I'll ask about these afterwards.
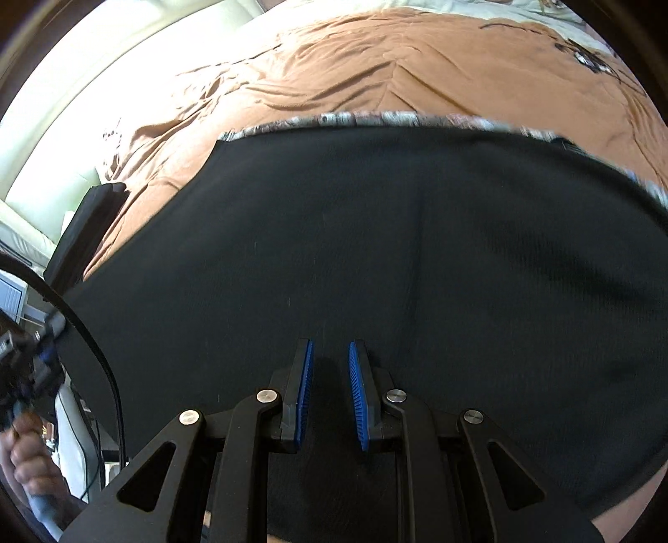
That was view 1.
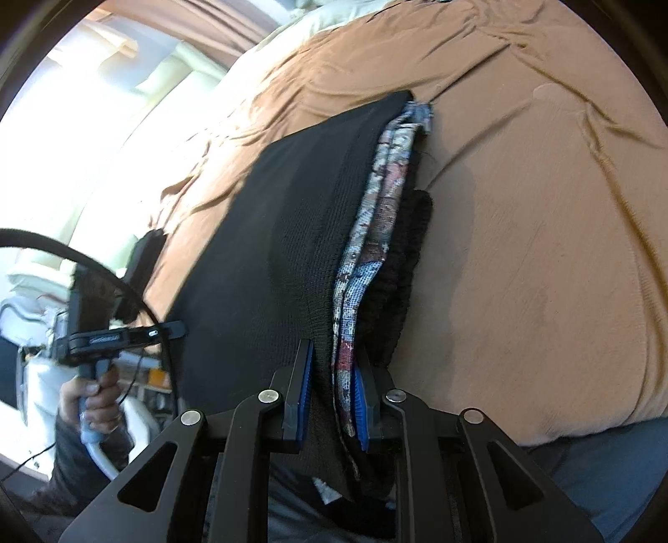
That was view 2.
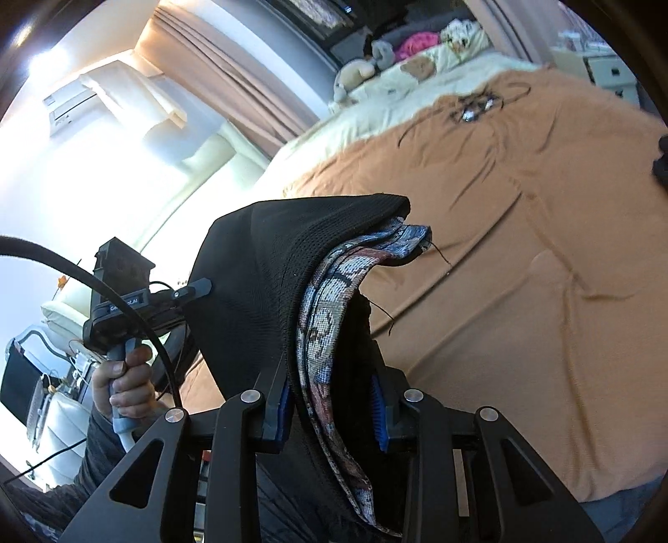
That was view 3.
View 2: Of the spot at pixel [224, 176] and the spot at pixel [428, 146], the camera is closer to the spot at pixel [428, 146].
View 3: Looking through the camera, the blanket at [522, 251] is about 20.4 cm away.
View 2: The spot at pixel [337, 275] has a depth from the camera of 11.1 cm.
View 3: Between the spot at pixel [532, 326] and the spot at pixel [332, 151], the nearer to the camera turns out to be the spot at pixel [532, 326].
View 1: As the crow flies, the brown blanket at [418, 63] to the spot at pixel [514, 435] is 31.5 cm.
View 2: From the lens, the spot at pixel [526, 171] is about 11.1 cm away.
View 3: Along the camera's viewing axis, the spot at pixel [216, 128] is 146.9 cm out.
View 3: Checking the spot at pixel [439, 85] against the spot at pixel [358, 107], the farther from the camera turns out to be the spot at pixel [358, 107].
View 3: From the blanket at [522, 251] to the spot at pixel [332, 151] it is 78.8 cm.
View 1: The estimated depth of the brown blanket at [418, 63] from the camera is 18.7 cm.
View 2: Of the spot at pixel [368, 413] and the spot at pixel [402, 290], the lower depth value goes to the spot at pixel [368, 413].
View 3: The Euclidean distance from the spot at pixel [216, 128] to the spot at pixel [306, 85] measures 67.9 cm.
